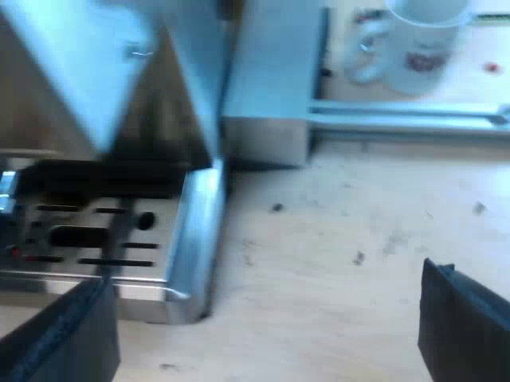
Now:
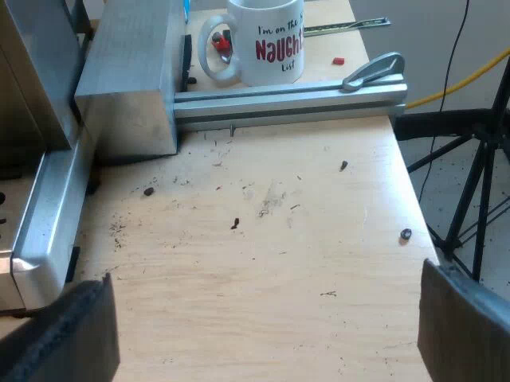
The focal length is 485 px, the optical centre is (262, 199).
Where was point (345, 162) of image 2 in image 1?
[481, 205]
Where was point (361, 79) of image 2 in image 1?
out of view
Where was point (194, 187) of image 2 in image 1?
[321, 208]
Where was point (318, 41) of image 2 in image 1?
[474, 33]
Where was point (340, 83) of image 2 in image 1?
[492, 112]
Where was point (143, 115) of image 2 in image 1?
[282, 136]
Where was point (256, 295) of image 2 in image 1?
[372, 343]
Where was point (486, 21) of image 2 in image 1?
out of view
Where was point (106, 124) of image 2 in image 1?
[246, 139]
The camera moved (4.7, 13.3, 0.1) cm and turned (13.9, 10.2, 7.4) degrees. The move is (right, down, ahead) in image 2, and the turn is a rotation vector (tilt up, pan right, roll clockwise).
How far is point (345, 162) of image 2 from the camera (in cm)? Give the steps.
In image 1: (481, 205)
Lens distortion: small
Corrected for the turn = (481, 205) rotated by (-13.9, -10.2, -7.4) degrees = (394, 299)
Shift in y = 299 − 162 = 137 px
Pixels from centre = 299 − 199 = 100 px
Depth = (focal length × move down − pixels from centre × move ahead) / shift = (485 × 13.3 − 100 × 0.1) / 137 = (6450.5 − 10) / 137 = 6440.5 / 137 = 47.0 cm
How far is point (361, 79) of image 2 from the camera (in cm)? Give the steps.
In image 1: out of view, so can't triangulate
Depth by eye ≈ 50.3 cm
